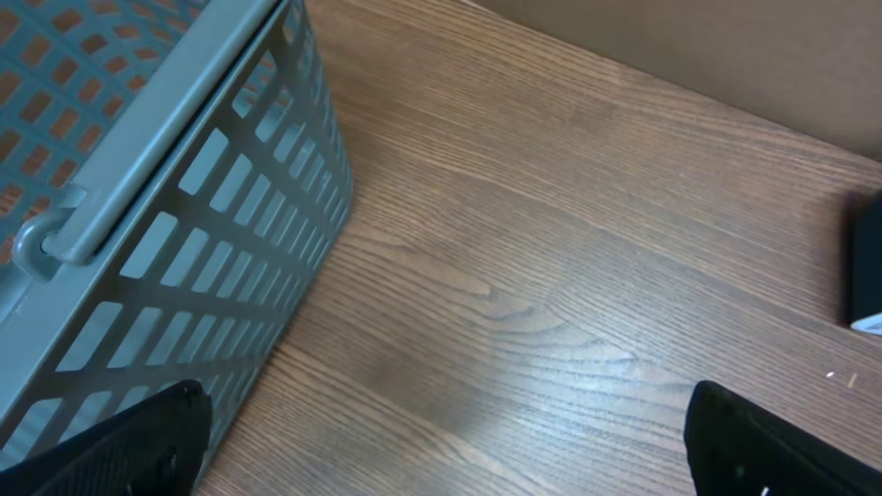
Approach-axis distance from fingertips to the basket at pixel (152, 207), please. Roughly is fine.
Close to 6 centimetres.
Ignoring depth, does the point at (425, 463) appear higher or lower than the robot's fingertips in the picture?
The point at (425, 463) is lower in the picture.
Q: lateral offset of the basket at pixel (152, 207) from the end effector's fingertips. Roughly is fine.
For the basket at pixel (152, 207): 9 centimetres to the left.
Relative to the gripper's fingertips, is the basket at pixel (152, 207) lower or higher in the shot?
In the shot, the basket at pixel (152, 207) appears higher than the gripper's fingertips.
